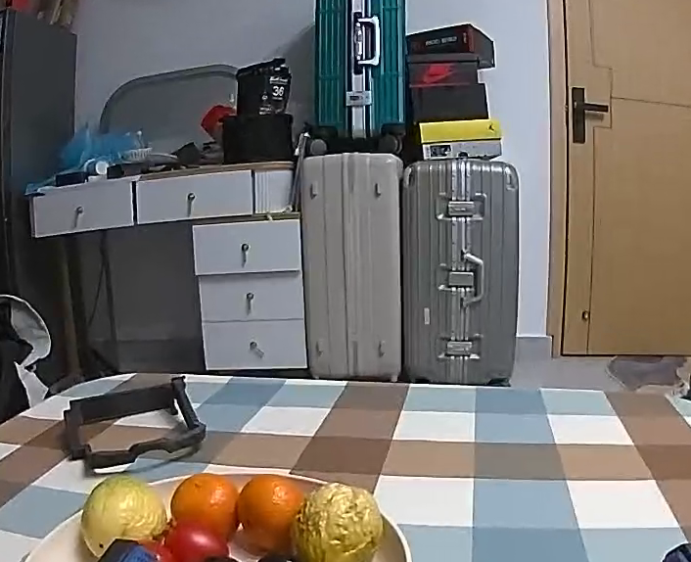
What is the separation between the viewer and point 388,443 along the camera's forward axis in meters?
0.457

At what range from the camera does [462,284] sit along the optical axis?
173.9 cm

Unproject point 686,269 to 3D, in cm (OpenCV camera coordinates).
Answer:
(135.2, -8.8, 213.8)

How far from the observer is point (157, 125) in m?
2.245

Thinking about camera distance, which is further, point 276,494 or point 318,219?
point 318,219

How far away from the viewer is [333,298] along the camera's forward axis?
181.8 centimetres

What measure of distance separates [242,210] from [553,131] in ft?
3.870

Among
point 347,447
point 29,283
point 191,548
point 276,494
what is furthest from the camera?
point 29,283

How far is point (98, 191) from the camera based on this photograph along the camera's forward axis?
6.030ft

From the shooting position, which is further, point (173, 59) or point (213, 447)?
point (173, 59)

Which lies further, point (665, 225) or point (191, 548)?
point (665, 225)

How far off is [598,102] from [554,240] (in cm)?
57.6

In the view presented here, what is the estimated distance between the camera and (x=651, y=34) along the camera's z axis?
202.6 centimetres

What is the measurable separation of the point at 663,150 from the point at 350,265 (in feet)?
4.366

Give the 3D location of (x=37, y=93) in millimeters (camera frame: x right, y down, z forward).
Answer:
(-1170, -750, 2002)

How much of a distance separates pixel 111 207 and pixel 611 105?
5.971 feet

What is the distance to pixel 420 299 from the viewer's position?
1777 mm

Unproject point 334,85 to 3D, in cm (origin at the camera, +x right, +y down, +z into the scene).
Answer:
(-4.4, -60.1, 178.1)

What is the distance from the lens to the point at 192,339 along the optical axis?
2360 millimetres

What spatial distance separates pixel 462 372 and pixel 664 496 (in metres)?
1.455

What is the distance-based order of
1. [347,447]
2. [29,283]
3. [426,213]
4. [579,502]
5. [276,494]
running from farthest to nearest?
[29,283] > [426,213] > [347,447] > [579,502] > [276,494]

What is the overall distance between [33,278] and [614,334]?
223.0 cm

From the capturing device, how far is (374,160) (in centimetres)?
175.0
